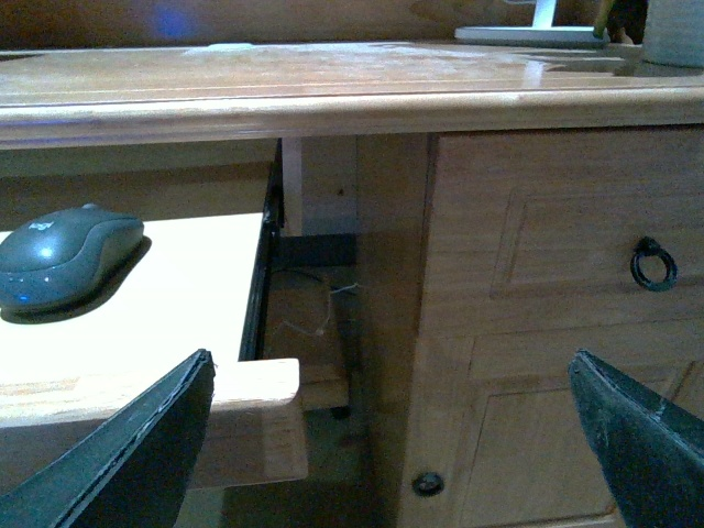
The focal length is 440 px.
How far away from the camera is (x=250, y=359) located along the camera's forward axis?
193 millimetres

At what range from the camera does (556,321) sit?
0.423 m

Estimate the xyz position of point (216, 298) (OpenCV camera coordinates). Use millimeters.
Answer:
(-72, 16, 232)

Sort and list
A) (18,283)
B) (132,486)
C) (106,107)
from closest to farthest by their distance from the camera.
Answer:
(132,486) → (18,283) → (106,107)

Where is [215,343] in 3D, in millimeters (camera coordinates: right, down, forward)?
(-63, 34, 201)

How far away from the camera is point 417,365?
0.446 meters

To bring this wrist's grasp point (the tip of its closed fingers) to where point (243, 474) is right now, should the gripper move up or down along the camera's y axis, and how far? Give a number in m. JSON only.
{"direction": "down", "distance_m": 0.053}

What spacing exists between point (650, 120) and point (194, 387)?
0.361 meters

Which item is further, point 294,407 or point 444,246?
point 444,246

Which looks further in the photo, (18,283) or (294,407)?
(18,283)

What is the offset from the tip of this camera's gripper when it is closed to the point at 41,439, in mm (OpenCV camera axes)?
(-111, 34, 43)

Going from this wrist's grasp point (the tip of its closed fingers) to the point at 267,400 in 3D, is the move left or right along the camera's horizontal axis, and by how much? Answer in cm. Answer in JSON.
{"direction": "left", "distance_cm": 3.6}

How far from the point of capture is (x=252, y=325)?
0.213 meters

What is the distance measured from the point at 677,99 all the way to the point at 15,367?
42.8 cm

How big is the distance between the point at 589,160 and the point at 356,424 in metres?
0.770

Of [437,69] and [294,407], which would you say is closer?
[294,407]

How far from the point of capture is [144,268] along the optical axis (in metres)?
0.257

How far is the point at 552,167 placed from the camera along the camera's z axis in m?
0.333

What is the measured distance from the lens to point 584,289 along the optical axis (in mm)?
404

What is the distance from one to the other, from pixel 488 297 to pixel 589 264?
0.092 meters

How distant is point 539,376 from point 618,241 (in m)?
0.170

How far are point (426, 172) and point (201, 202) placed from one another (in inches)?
6.90

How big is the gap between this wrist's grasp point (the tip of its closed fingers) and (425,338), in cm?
33.4

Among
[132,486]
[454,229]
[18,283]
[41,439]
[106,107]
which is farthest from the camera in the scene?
[454,229]

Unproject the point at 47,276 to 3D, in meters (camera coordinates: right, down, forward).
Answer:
(-0.147, 0.004, 0.209)

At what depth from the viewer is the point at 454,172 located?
0.329m

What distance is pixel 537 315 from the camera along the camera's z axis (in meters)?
0.417
